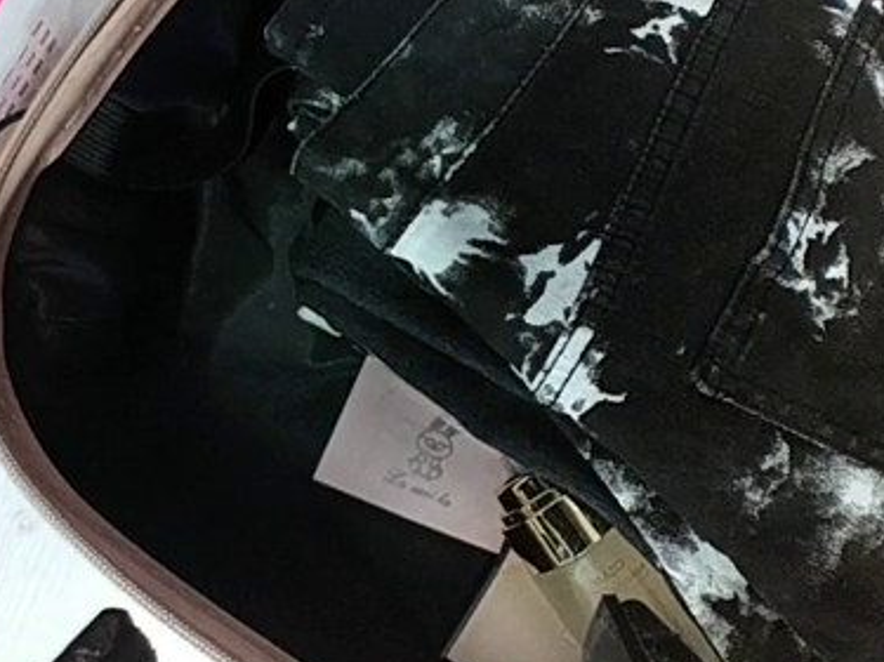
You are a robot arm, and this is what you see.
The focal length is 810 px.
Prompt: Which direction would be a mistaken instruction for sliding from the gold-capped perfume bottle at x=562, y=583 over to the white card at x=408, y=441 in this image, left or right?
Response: right

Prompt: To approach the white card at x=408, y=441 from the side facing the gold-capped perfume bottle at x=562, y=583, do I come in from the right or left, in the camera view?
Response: right

